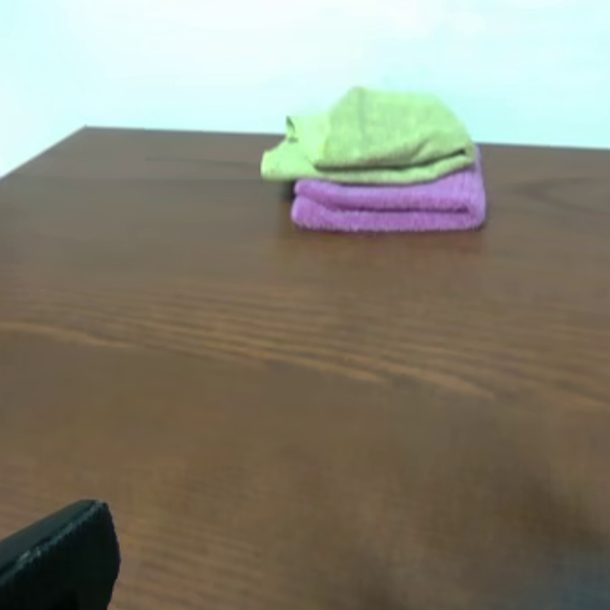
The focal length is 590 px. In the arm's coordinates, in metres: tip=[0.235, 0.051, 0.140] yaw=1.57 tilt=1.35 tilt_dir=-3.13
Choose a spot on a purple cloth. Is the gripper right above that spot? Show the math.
Purple cloth: pixel (438, 205)
Going straight down, the gripper lands: below the image
Error right in the image ≈ 0.037 m
Error up in the image ≈ 0.348 m
Image right, in the arm's axes = (cos(yaw), sin(yaw)) = (cos(1.57), sin(1.57)) = (0.001, 1.000)
Image up, in the arm's axes = (-sin(yaw), cos(yaw)) = (-1.000, 0.001)
Move = error right * image right + error up * image up = 0.037 * (0.001, 1.000) + 0.348 * (-1.000, 0.001) = (-0.348, 0.037) m
Goal = tip + move = (0.235, 0.051) + (-0.348, 0.037) = (-0.113, 0.088) m
Length of the move = sqrt((-0.348)^2 + 0.037^2) = 0.350 m
Lined up (within 0.02 m)? 0.350 >= 0.02, so no
